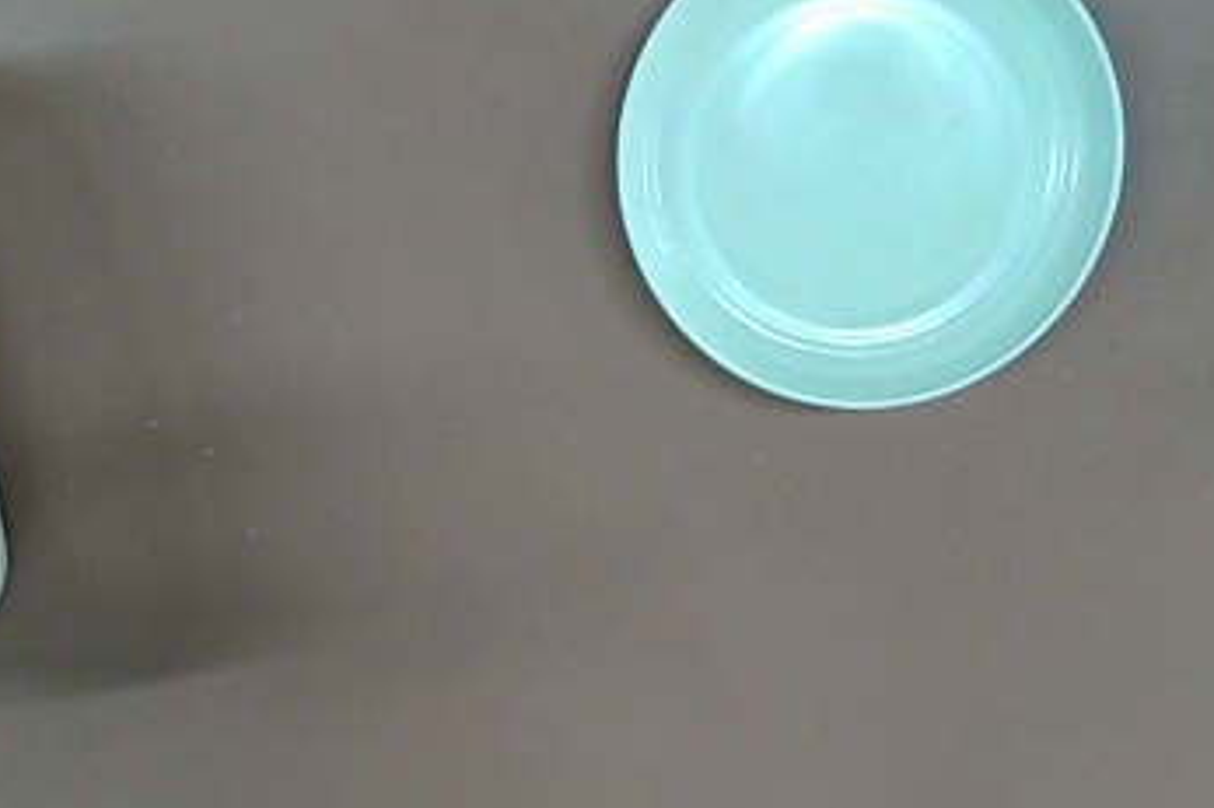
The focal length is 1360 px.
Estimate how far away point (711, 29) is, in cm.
53.2
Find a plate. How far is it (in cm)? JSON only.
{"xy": [869, 141], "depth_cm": 54.6}
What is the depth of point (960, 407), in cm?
57.5
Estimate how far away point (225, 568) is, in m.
0.60
